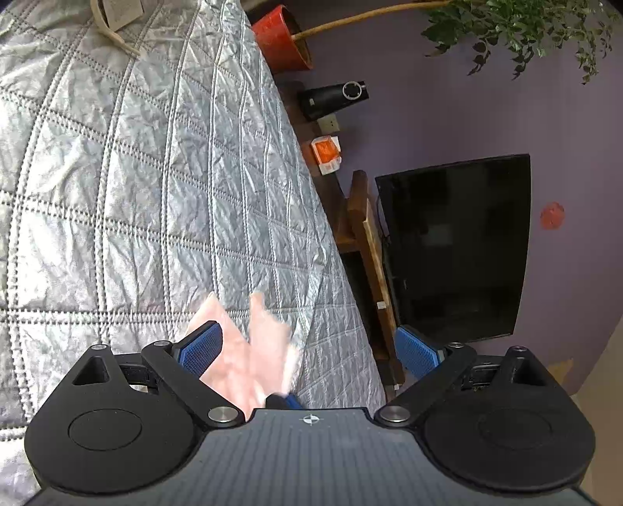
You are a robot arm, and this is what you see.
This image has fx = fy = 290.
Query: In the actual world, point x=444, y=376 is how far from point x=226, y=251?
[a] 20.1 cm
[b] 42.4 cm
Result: a
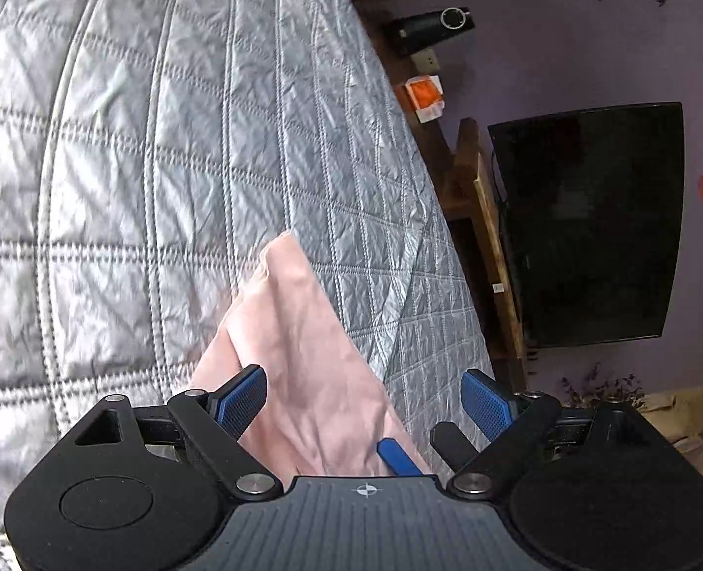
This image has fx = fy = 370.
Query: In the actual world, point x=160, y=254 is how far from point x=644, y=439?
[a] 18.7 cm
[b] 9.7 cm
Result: a
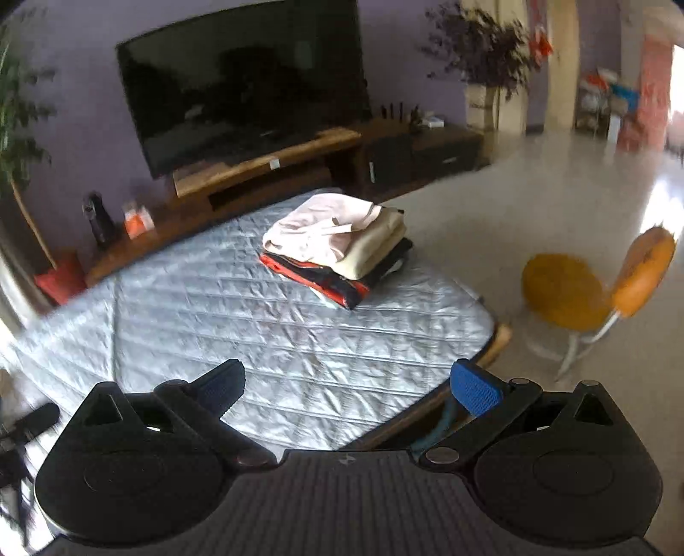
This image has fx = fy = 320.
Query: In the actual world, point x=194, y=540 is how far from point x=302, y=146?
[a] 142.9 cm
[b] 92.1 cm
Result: a
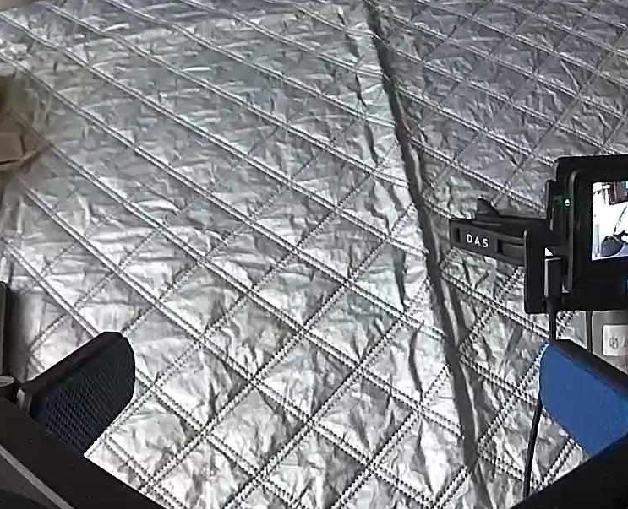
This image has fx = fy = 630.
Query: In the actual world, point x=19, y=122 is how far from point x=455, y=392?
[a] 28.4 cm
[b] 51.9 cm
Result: b
